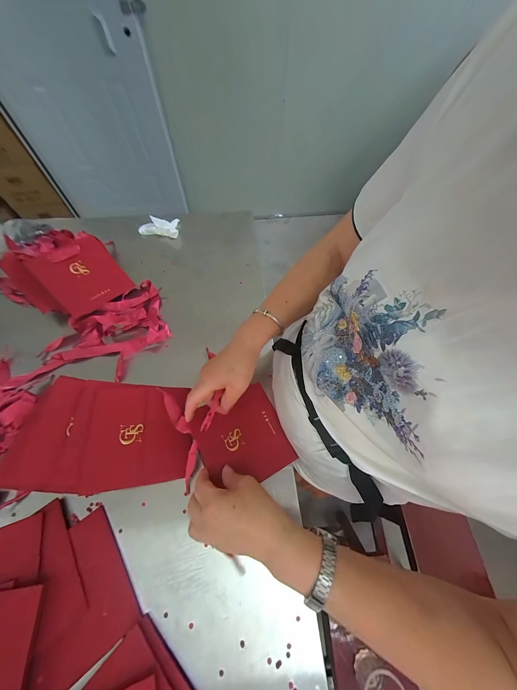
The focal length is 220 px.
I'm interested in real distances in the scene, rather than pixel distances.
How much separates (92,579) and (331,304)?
0.46 m

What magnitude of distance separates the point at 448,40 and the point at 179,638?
3.077 feet

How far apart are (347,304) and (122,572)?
0.43 meters

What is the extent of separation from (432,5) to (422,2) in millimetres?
23

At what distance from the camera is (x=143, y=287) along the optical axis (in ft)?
1.77

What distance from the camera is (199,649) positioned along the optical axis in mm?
263

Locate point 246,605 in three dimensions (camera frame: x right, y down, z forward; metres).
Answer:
(-0.015, 0.323, 0.279)

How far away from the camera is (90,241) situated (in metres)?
0.50

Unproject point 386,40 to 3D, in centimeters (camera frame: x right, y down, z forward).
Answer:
(19.1, -45.4, 33.5)

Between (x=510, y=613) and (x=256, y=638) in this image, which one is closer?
(x=510, y=613)

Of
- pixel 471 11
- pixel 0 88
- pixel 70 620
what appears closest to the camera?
pixel 70 620

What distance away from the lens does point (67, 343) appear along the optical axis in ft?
1.51

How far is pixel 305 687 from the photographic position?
0.25 meters

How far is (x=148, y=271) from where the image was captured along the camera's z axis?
0.61 m

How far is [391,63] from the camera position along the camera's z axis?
0.36m

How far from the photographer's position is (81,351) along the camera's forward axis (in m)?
0.43

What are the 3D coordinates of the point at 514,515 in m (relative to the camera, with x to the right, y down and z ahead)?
(0.148, 0.098, 0.130)

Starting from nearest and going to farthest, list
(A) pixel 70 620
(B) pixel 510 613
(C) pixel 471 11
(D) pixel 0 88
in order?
(B) pixel 510 613 < (A) pixel 70 620 < (C) pixel 471 11 < (D) pixel 0 88

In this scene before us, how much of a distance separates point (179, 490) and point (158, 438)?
0.08 metres

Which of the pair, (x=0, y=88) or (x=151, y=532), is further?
(x=0, y=88)

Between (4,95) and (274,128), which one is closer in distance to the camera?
(274,128)

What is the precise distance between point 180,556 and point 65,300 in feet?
1.67

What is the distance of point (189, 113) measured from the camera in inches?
9.97
